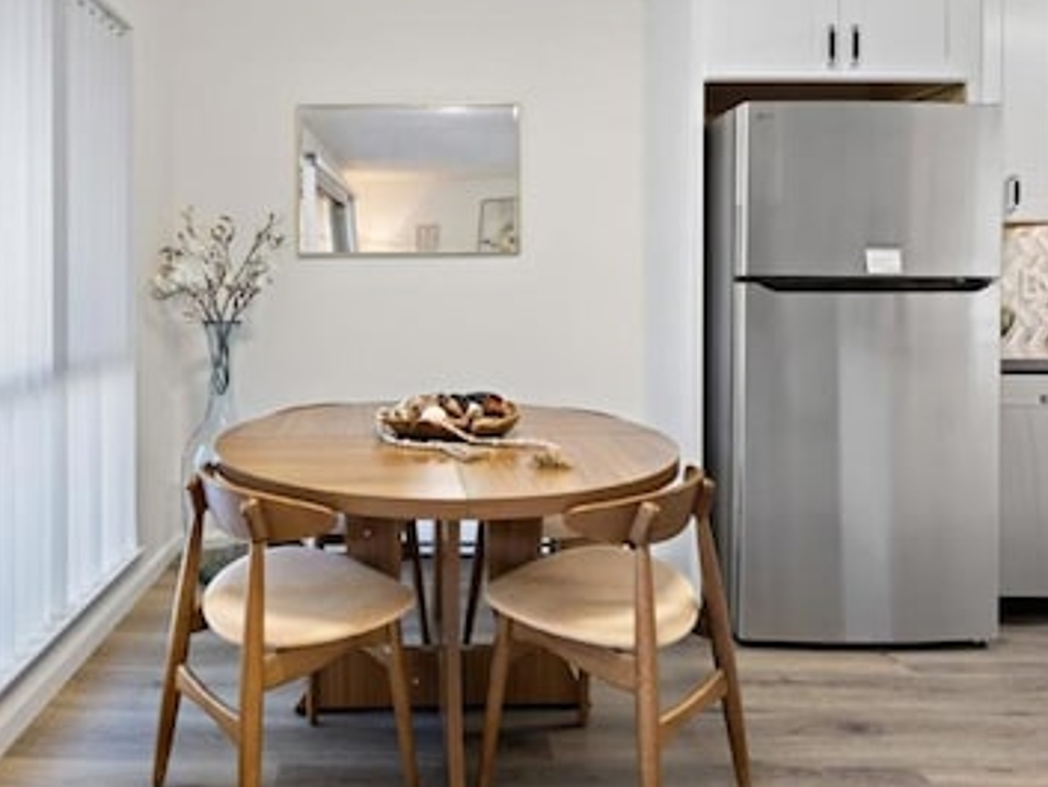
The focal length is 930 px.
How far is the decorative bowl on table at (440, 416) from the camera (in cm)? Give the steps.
Edges: (378, 418), (519, 414)
True size ≈ 35.6 cm
Size in pixels = √((519 - 378)² + (418 - 414)²) = 141 px
Depth = focal length × true size / size in pixels = 930 × 35.6 / 141 = 234.8 cm
